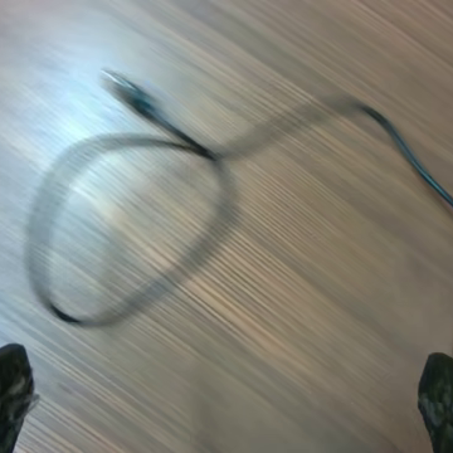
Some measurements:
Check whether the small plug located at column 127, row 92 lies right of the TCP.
No
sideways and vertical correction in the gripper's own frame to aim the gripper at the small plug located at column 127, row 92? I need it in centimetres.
left by 6.1 and up by 3.8
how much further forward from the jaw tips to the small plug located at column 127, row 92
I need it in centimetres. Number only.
18.1
